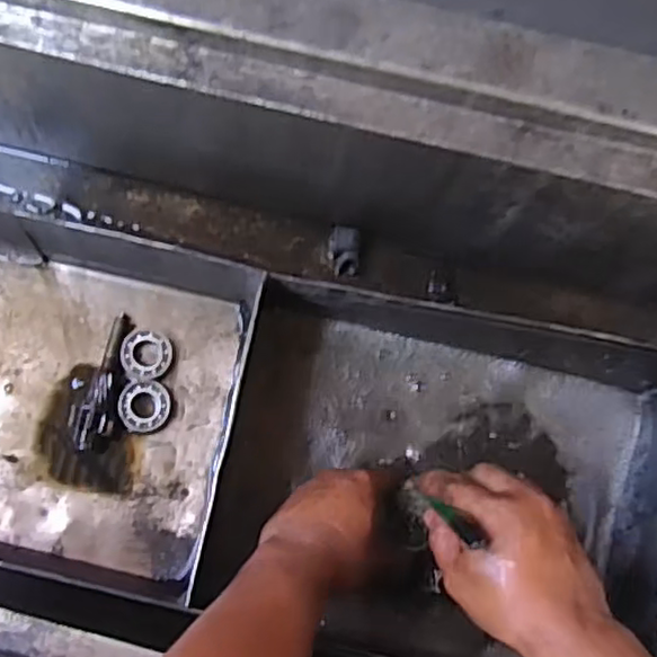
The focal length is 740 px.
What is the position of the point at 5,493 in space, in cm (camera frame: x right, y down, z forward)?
(-29.4, 14.9, 62.8)

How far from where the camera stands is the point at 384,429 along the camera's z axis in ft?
2.188

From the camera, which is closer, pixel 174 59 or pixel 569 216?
pixel 174 59

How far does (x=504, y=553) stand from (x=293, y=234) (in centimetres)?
37.6

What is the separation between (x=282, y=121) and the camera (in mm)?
567

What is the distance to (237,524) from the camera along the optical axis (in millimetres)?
635

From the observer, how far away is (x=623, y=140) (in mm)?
559

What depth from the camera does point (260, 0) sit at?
53.1 centimetres

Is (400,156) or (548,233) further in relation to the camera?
(548,233)

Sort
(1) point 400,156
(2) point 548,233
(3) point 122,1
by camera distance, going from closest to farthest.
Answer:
(3) point 122,1 → (1) point 400,156 → (2) point 548,233

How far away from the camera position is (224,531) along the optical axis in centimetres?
63.1

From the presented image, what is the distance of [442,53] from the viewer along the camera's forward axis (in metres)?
0.537

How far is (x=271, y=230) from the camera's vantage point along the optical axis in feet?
2.385

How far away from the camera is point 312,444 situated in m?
0.654

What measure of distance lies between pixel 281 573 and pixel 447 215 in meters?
0.334

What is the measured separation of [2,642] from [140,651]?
9.1 cm

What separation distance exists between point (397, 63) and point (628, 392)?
35.2cm

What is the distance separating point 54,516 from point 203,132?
1.141 feet

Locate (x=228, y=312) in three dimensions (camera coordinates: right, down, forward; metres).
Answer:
(-0.094, -0.012, 0.677)

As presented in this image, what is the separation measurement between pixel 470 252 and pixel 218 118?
0.261 metres

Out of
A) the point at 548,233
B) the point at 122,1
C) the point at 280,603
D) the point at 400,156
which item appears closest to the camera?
the point at 280,603

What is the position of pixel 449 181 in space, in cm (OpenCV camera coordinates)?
(8.7, -10.6, 60.4)

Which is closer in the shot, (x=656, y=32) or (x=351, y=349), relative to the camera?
(x=656, y=32)
